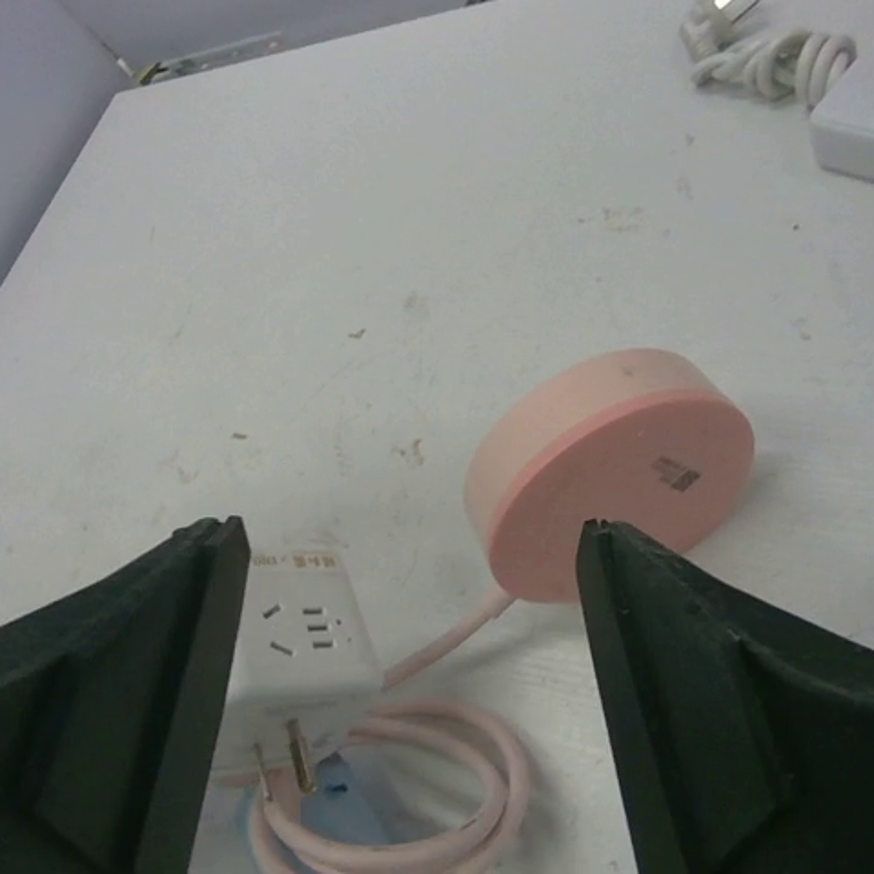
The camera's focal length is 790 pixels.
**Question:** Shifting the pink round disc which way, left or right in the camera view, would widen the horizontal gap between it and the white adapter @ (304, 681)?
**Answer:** Right

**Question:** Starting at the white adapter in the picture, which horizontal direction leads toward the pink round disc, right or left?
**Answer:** Right

